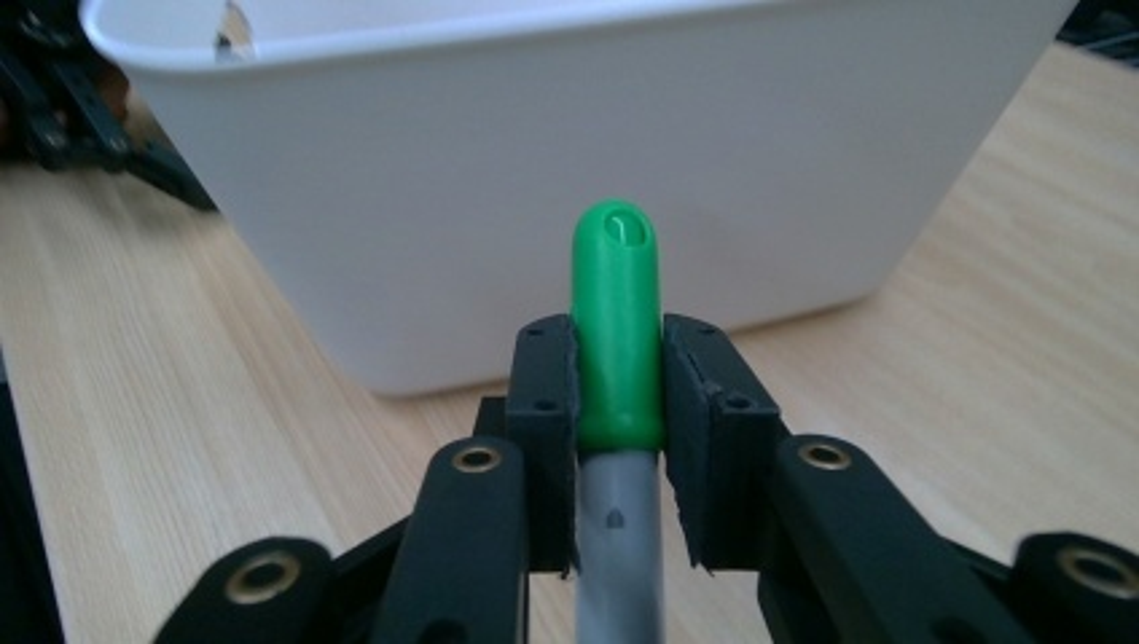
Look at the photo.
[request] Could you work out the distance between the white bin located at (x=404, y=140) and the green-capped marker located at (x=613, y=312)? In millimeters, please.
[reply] 68 millimeters
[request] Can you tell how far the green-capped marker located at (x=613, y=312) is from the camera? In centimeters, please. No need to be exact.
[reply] 10 centimeters
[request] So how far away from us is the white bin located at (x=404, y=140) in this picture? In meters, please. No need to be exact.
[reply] 0.13 meters
